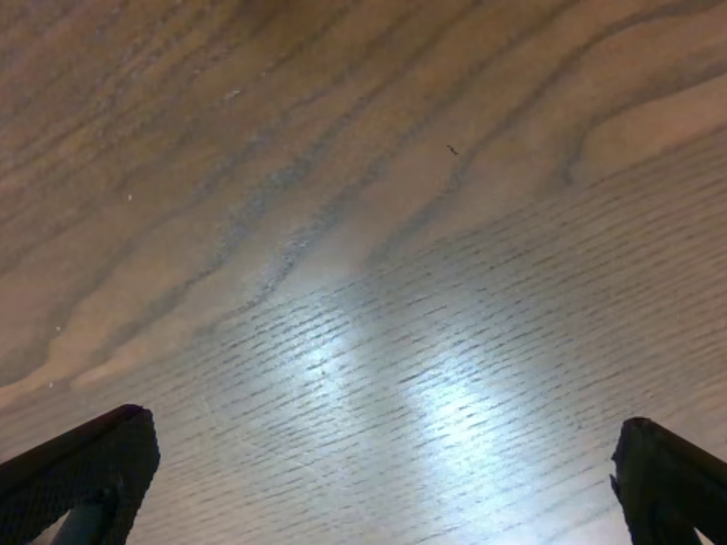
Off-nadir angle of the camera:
24°
